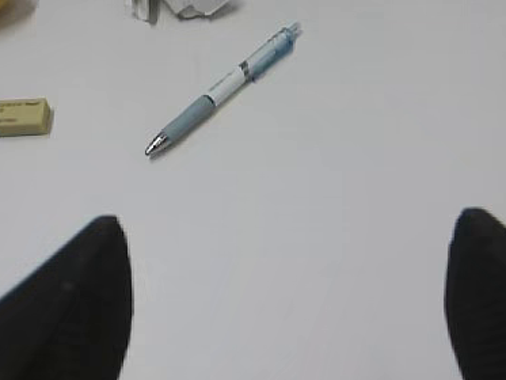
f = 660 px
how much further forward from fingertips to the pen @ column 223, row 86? About 0.300 m, forward only.
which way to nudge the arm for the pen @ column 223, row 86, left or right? Confirmed: left.
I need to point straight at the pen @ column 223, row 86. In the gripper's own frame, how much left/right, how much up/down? Go 0.040 m to the left and 0.080 m down.
